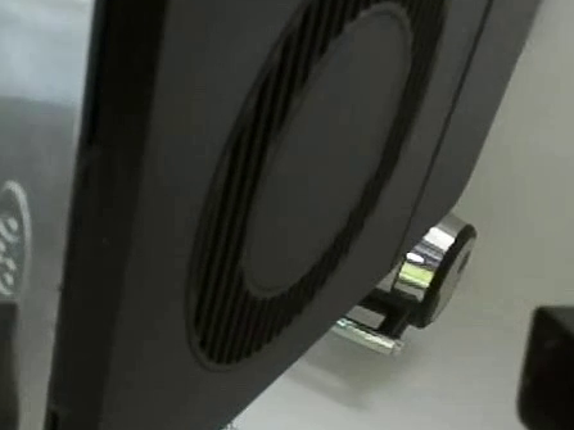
closer to viewer the surface at (541, 94) vs the surface at (278, 13): The surface at (278, 13)
estimated depth of the surface at (30, 307): 16.7 cm
range the surface at (30, 307) to the surface at (541, 94): 106.1 cm
depth of the surface at (35, 158): 15.3 cm
the surface at (135, 240) camera range: 16.2 cm
the surface at (424, 212) depth (from camera): 33.3 cm
the surface at (35, 158) / the surface at (523, 162) distance: 109.2 cm
Euclidean distance the surface at (278, 13) to the surface at (135, 240): 4.9 cm
